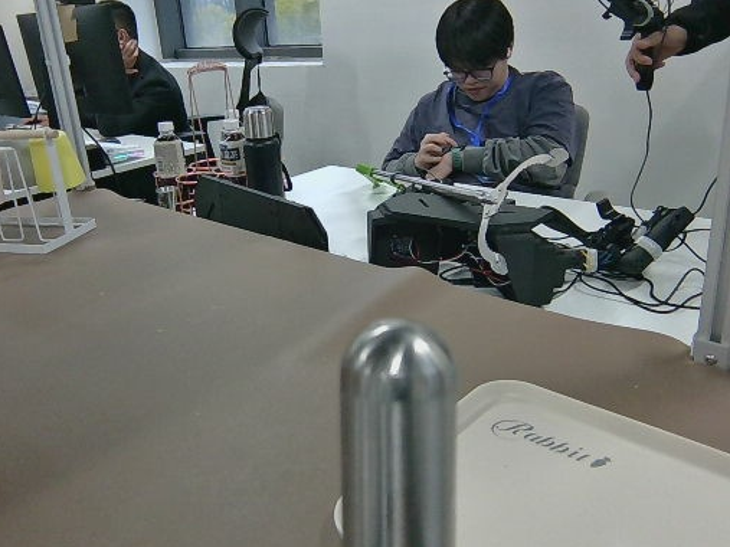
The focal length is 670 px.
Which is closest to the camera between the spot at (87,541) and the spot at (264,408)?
The spot at (87,541).
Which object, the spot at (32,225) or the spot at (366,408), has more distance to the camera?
The spot at (32,225) is deeper.
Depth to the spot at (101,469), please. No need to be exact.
That's 51cm.
